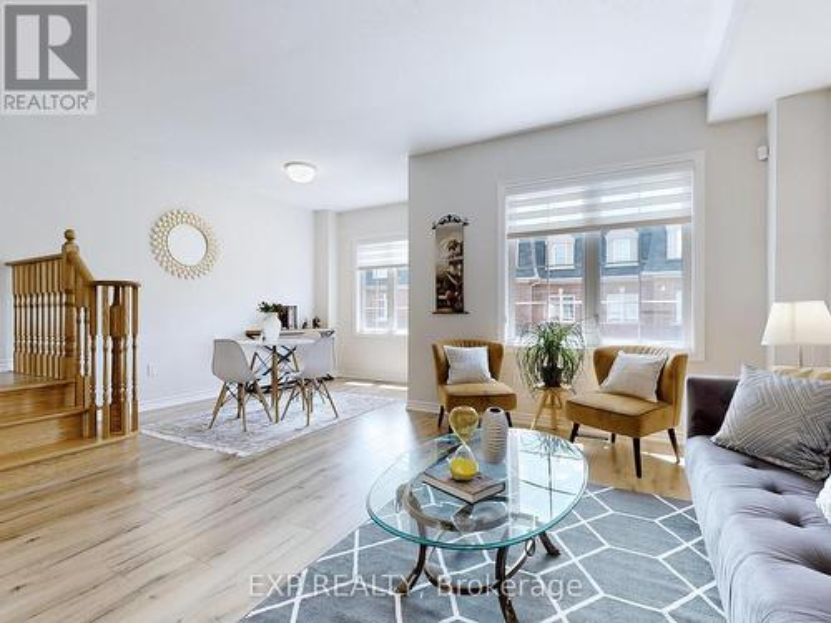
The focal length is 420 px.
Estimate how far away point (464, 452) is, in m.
1.738
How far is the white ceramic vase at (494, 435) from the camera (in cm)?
188.7
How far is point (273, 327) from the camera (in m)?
4.465
